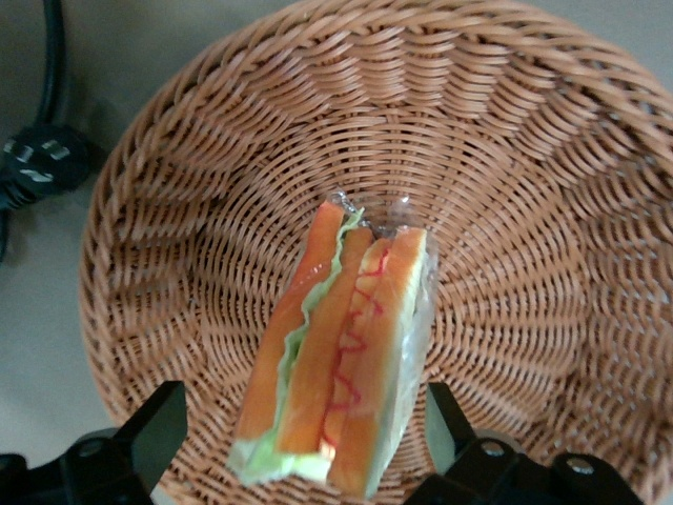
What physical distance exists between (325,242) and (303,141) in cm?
6.2

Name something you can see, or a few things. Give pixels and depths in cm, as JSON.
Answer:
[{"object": "sandwich", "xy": [337, 358], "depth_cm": 13.0}, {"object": "basket weave", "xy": [505, 178], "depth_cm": 19.9}]

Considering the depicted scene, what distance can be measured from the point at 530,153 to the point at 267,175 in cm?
12.9

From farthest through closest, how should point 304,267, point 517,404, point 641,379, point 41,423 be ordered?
point 41,423 > point 517,404 > point 641,379 > point 304,267

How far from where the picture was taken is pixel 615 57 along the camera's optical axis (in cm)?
14.5

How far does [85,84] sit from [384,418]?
0.225 metres

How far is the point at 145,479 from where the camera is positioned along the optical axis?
117 mm

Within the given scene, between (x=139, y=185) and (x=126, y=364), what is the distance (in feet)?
0.303

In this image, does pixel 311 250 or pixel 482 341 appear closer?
pixel 311 250

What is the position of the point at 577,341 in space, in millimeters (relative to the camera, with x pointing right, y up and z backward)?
(126, -44, -214)

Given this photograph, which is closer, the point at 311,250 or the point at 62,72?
the point at 311,250

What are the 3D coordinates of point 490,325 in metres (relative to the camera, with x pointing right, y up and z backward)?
(0.081, -0.036, -0.219)

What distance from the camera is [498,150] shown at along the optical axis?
7.69 inches

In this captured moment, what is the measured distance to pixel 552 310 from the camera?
0.212 metres

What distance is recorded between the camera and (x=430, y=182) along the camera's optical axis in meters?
0.204

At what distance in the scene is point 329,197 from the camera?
211 millimetres

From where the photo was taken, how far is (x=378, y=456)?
11.4 cm

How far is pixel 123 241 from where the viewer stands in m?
0.186
